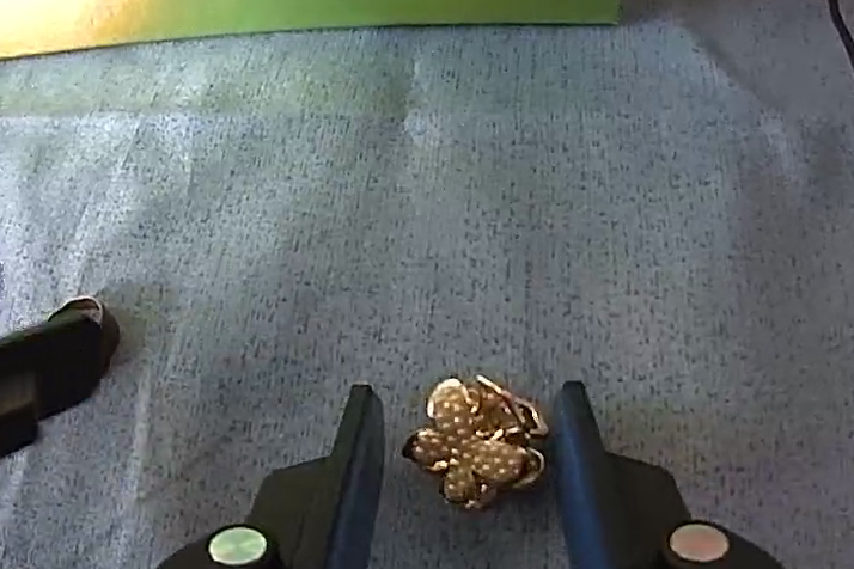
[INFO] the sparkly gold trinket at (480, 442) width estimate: 0.021m
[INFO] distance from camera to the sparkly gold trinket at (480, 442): 0.119m
